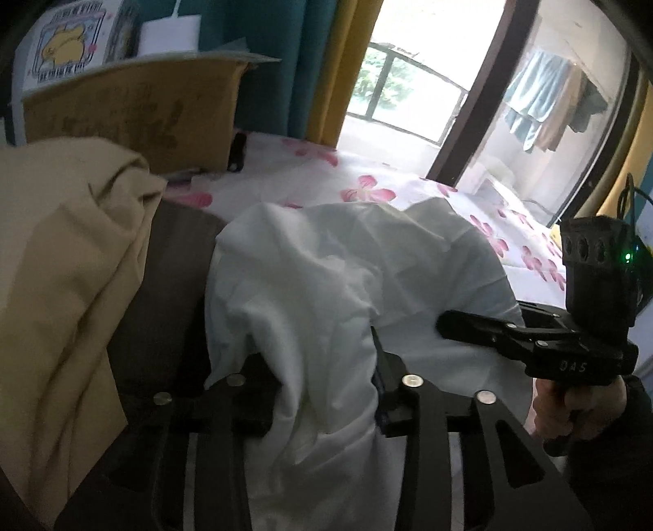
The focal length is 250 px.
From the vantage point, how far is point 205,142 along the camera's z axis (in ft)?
0.697

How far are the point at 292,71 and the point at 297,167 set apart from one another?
0.446 ft

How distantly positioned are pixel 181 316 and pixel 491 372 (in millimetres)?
176

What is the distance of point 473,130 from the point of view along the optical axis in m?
0.431

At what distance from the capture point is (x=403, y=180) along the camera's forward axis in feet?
1.297

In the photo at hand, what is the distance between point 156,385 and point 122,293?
0.129 feet

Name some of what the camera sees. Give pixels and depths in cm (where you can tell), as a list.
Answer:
- white garment (327, 286)
- cardboard box (143, 110): 15.3 cm
- dark brown cloth (172, 286): 10.2 cm
- flowered bed sheet (367, 180): 34.7 cm

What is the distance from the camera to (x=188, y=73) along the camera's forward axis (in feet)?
0.479

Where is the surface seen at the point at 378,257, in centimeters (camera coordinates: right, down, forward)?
(2.5, -0.5, 11.5)

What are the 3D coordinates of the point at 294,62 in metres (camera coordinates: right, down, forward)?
(-0.038, -0.262, 0.241)

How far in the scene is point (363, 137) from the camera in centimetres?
169.0

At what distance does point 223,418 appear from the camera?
6.1 cm

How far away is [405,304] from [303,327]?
0.062 metres

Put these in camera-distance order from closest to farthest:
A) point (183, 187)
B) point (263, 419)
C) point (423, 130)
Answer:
point (263, 419), point (183, 187), point (423, 130)

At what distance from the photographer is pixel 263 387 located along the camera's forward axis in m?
0.075

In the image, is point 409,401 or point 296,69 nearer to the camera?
point 409,401

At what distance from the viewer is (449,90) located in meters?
1.495

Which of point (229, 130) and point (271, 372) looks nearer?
point (271, 372)
